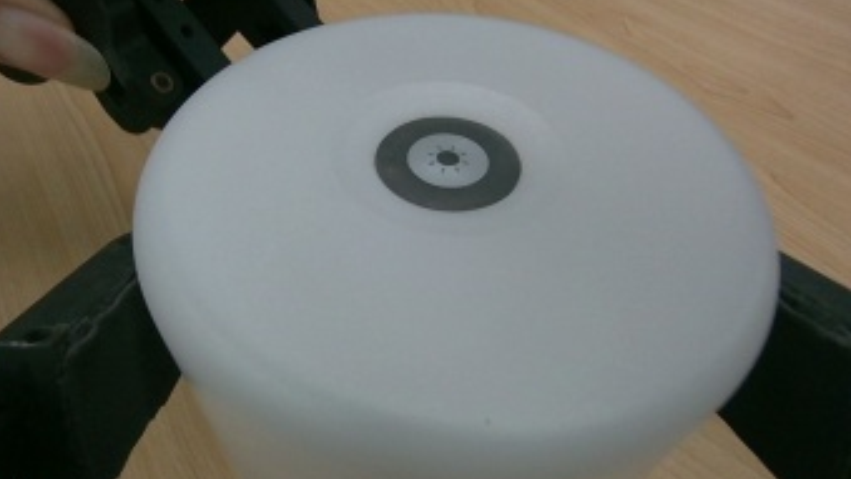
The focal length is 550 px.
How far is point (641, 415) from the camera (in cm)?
5.2
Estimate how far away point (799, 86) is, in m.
0.290
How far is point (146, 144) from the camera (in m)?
0.260
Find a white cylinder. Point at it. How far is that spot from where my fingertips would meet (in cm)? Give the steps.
Where the fingertips would meet: at (423, 252), depth ~ 11.2 cm
White cylinder: at (465, 327), depth ~ 5.6 cm
Forward = object depth - fingertip depth = 5.6 - 11.2 = -5.6 cm
Right of the fingertips ~ 0.0 cm
Down from the fingertips ~ 0.4 cm
Straight-line distance = sqrt(forward**2 + right**2 + down**2) = sqrt((-5.6)**2 + 0.0**2 + 0.4**2) = 5.6 cm
